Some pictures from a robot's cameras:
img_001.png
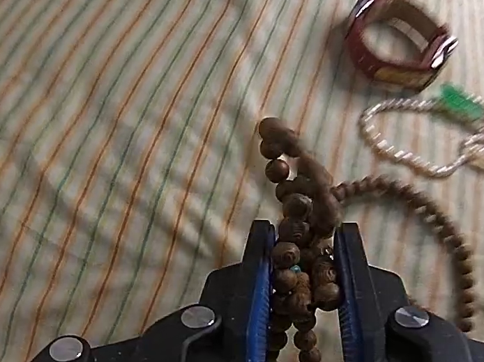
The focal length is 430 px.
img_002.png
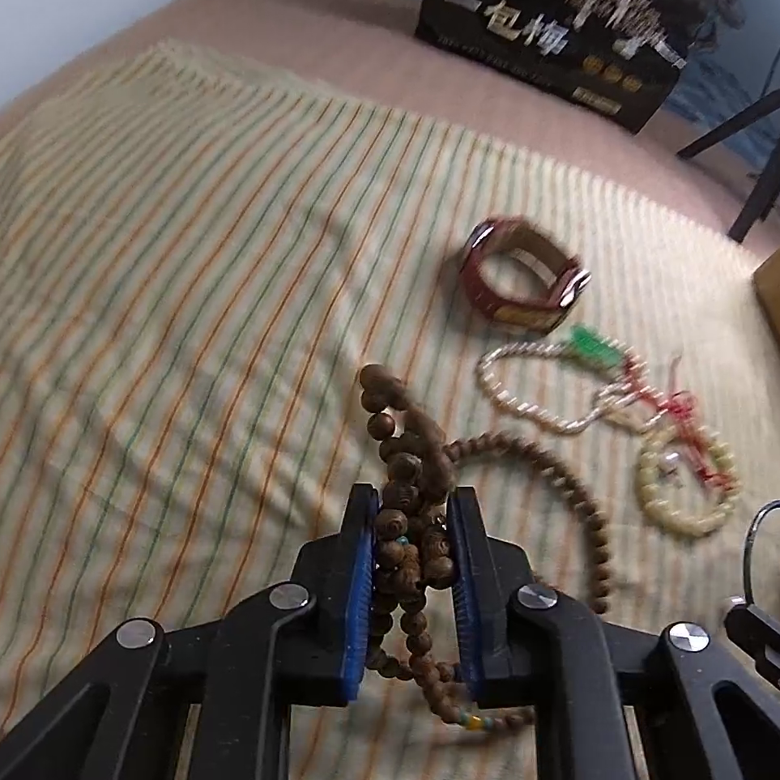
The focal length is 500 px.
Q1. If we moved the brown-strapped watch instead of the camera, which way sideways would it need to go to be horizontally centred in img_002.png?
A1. Left

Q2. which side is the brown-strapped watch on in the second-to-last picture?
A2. Right

